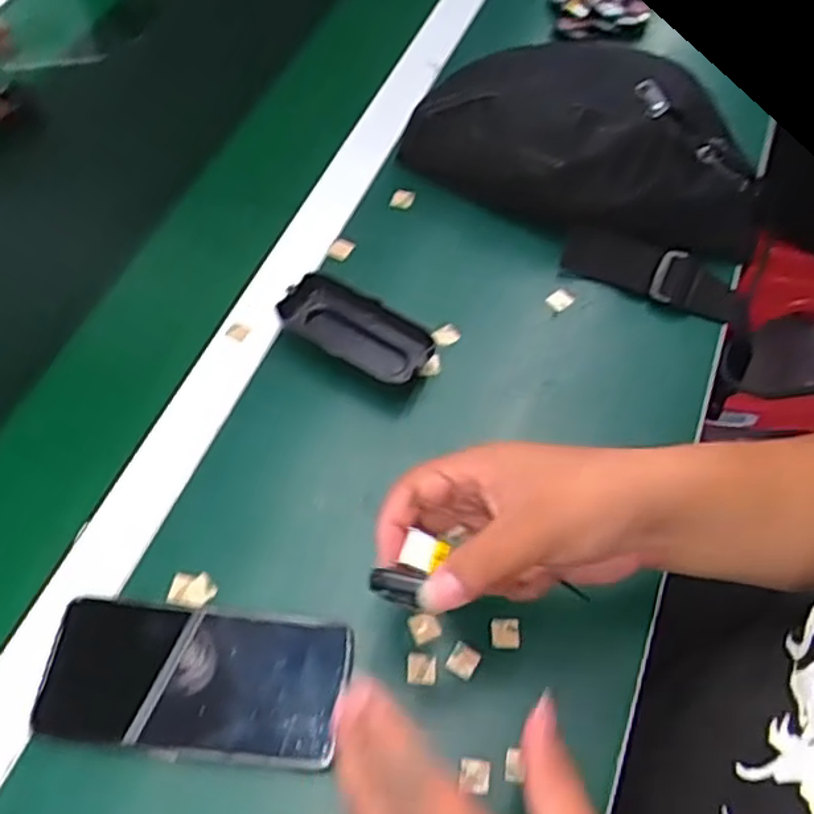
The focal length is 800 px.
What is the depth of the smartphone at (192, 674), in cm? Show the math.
Edge pixels: (46, 668), (337, 701)
Physical span across the line of sight ~ 15.9 cm
Apparent span = sqrt((337 - 46)**2 + (701 - 668)**2) = 293 px
Distance from the camera = focal length * physical span / apparent span = 800 * 15.9 / 293 = 43.4 cm
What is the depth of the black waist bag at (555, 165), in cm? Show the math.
Edge pixels: (406, 128), (755, 246)
Physical span across the line of sight ~ 29.2 cm
Apparent span = sqrt((755 - 406)**2 + (246 - 128)**2) = 368 px
Distance from the camera = focal length * physical span / apparent span = 800 * 29.2 / 368 = 63.5 cm
